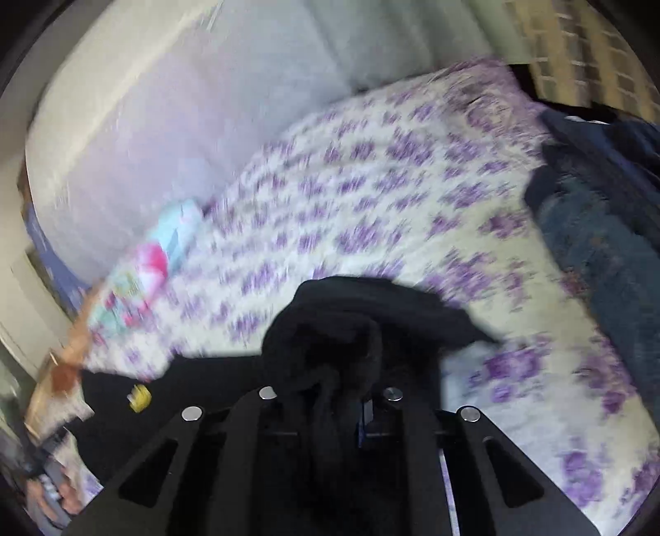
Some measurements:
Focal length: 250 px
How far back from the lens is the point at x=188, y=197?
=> ~0.712 m
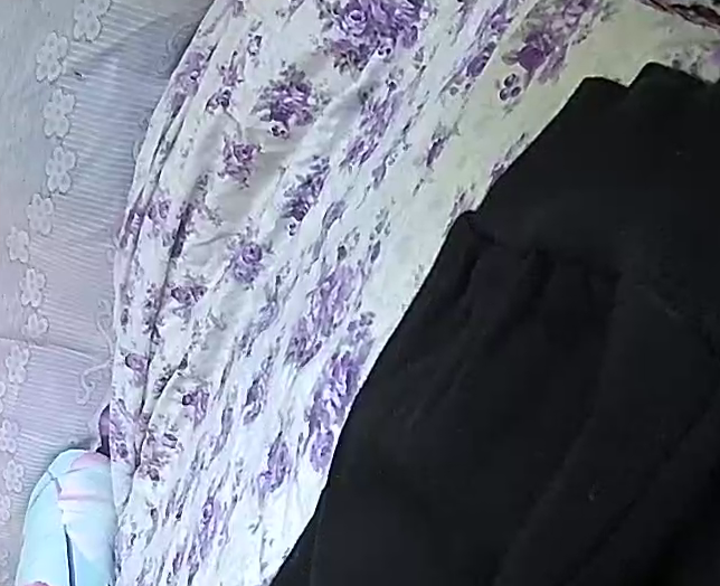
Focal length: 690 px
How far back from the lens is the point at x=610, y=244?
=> ~0.120 m
